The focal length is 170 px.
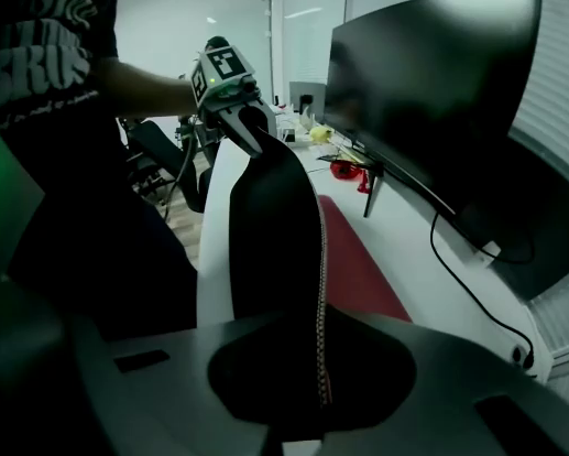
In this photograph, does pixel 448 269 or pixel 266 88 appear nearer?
pixel 448 269

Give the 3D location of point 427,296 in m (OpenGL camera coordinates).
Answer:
(0.249, -0.127, -0.217)

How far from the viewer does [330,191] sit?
1.460 ft

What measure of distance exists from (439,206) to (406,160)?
115 millimetres

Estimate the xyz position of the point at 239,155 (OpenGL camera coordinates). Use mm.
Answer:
(-194, 297, -663)

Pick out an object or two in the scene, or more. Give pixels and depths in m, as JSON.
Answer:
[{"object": "white bench", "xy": [404, 238], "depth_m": 0.307}, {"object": "large monitor", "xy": [431, 86], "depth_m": 0.151}]

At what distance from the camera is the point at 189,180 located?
3.380ft

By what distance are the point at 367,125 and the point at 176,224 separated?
84.89 inches

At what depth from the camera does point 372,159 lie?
0.508 metres

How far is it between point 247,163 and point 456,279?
706 mm

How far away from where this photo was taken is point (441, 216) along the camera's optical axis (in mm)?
325

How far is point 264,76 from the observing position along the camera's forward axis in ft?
6.584

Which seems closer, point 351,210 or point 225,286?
point 225,286

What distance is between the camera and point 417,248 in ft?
0.935

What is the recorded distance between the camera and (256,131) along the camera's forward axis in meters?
0.267

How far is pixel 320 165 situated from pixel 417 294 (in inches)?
18.85

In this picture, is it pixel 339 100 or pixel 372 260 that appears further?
pixel 339 100

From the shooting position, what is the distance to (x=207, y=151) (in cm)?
135.8
